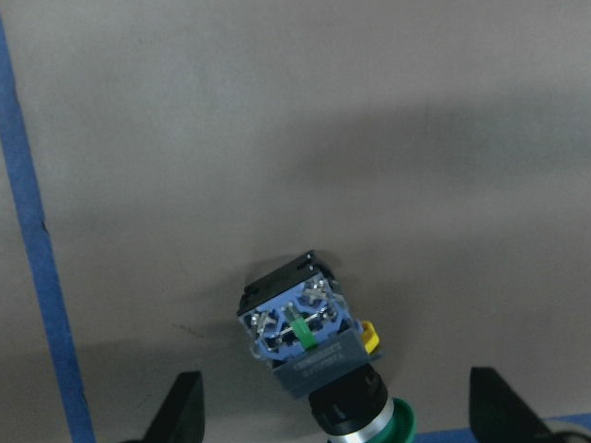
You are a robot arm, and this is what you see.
Relative to the camera, the spot at pixel <106, 221> sits at a depth of 170 millimeters.
Relative to the spot at pixel <51, 24>, the spot at pixel <524, 256> is further back by 27 millimeters.
The scene depth at the spot at pixel <353, 66> is 163 millimeters.
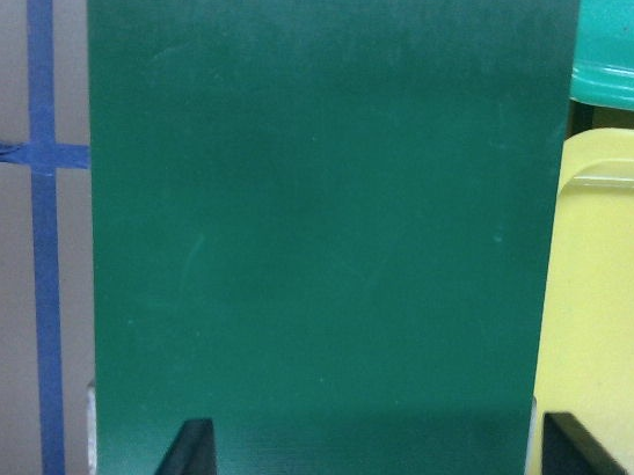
Relative to the camera, the spot at pixel <414, 394> sits at a depth of 186 millimeters.
Relative to the spot at pixel <415, 336>, the spot at pixel <0, 115> is further back by 43 millimeters.
The scene depth at the spot at pixel <381, 166> is 172 millimeters.
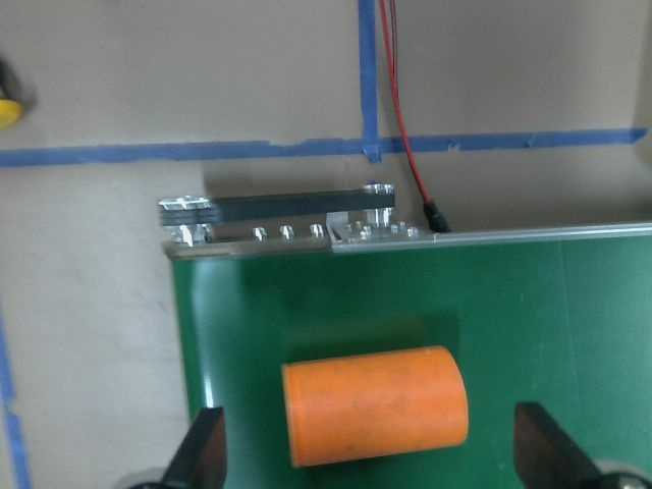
Relative to the camera, the spot at pixel <100, 299> sits at a depth of 296 millimeters.
Relative to the spot at pixel <328, 414>, the spot at pixel <505, 139> is further back by 88 millimeters.
The scene depth at the spot at pixel <327, 319> is 238 millimeters.
